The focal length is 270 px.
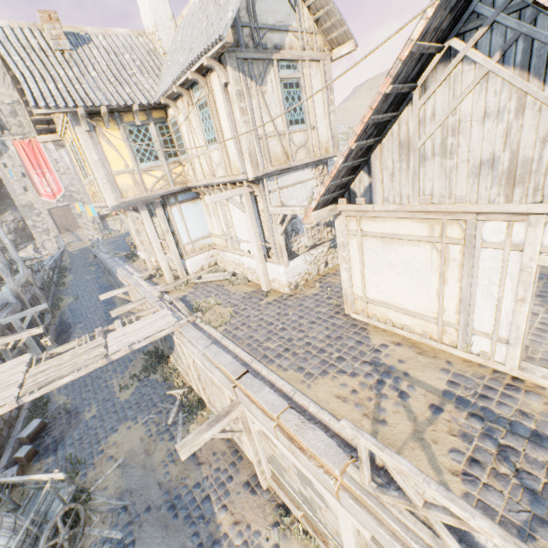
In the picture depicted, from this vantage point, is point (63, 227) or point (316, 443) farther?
point (63, 227)

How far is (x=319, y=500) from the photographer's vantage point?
503 centimetres

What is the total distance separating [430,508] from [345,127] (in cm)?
4121

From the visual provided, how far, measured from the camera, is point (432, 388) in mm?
5062

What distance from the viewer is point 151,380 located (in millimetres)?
11938

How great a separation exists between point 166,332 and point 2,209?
49337 millimetres

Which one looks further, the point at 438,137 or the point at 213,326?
the point at 213,326

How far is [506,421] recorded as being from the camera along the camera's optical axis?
4.27 meters

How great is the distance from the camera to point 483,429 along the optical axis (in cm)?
423

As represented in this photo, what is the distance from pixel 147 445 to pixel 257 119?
10730mm

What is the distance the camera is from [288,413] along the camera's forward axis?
16.5ft

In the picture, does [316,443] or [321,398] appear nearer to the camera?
[316,443]

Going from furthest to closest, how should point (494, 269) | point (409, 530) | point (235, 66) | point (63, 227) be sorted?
point (63, 227)
point (235, 66)
point (494, 269)
point (409, 530)

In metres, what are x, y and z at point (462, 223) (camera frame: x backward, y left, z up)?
(-4.66, -3.21, 0.85)

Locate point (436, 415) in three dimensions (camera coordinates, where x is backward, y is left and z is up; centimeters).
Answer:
(-458, -271, -237)

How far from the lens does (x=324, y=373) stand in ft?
19.4

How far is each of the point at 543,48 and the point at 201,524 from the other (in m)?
10.6

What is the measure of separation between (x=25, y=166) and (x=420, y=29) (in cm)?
5330

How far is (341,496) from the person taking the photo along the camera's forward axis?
12.8ft

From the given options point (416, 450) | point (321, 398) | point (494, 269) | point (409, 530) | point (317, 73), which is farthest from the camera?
point (317, 73)

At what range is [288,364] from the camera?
6.41m

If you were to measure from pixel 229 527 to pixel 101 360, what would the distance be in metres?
5.39

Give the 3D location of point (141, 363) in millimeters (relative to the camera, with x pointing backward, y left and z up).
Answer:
(-13227, 6386, -4319)
